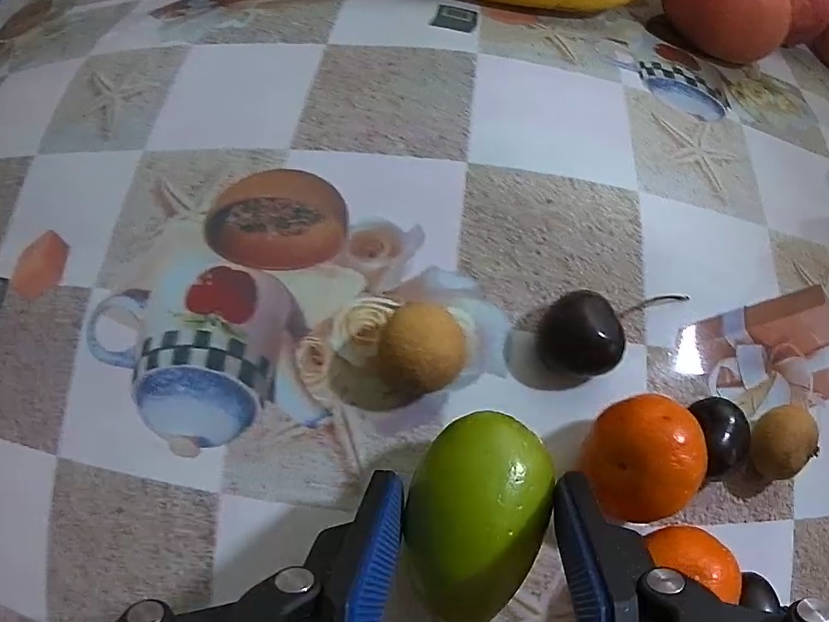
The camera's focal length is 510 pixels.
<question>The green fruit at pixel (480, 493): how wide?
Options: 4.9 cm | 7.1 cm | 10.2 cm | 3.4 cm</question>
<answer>3.4 cm</answer>
